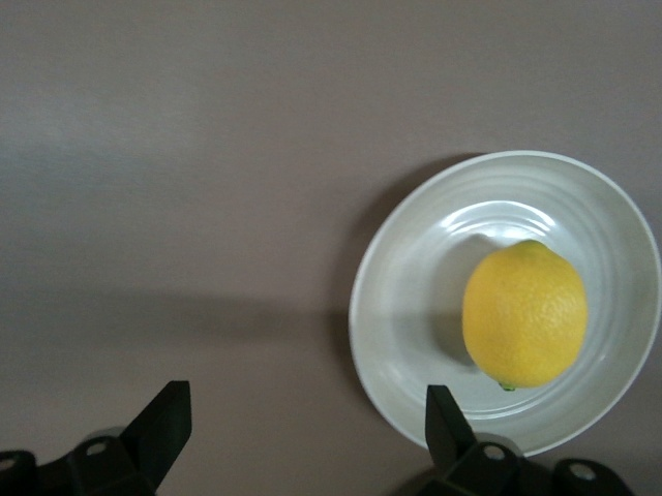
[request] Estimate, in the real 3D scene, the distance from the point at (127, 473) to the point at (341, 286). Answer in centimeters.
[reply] Around 17.6 centimeters, point to point.
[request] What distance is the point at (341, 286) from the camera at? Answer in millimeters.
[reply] Depth: 255 millimeters.
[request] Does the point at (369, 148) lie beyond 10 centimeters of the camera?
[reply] Yep.
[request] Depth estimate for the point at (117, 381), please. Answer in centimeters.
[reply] 25.2 centimeters.
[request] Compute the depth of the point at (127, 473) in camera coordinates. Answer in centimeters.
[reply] Close to 8.8 centimeters.
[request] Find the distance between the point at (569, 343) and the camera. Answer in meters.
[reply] Somewhere near 0.184 meters.
